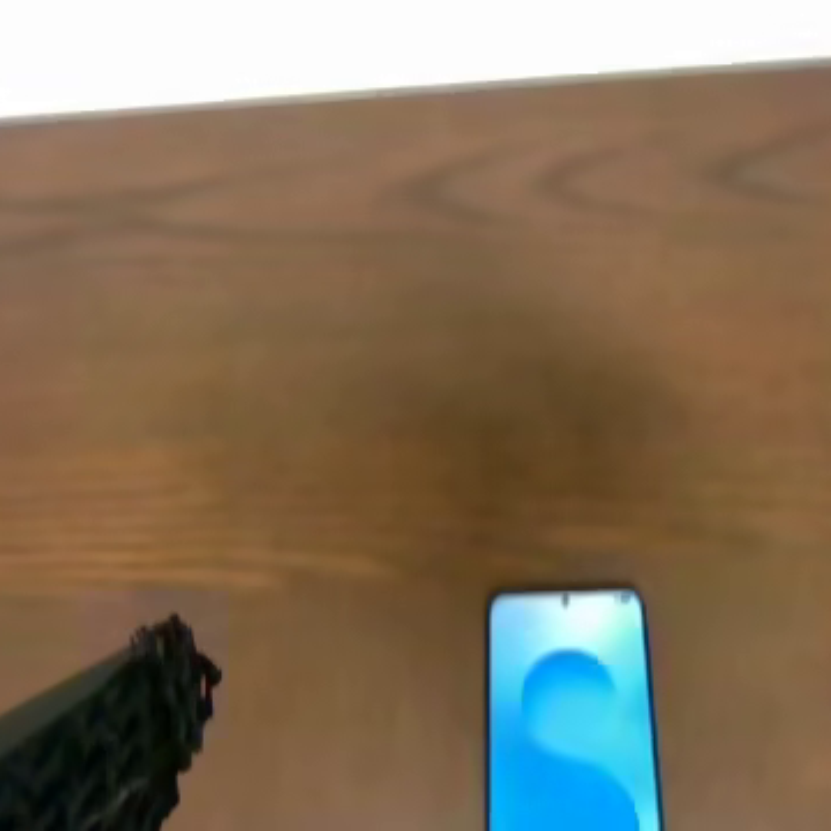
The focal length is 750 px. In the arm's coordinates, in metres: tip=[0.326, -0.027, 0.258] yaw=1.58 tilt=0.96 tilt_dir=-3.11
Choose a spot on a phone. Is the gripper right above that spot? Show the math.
Phone: at (573, 735)
Spot straight below the gripper: (539, 783)
Error right in the picture ≈ 0.015 m
Error up in the picture ≈ 0.020 m
Picture right, in the arm's axes = (cos(yaw), sin(yaw)) = (cos(1.58), sin(1.58)) = (-0.009, 1.000)
Picture up, in the arm's axes = (-sin(yaw), cos(yaw)) = (-1.000, -0.009)
Move = error right * picture right + error up * picture up = 0.015 * (-0.009, 1.000) + 0.020 * (-1.000, -0.009) = (-0.020, 0.015) m
Target = tip + move = (0.326, -0.027) + (-0.020, 0.015) = (0.306, -0.012) m
Distance to move = sqrt((-0.020)^2 + 0.015^2) = 0.025 m
Lined up (within 0.02 m)? 0.025 >= 0.02, so no
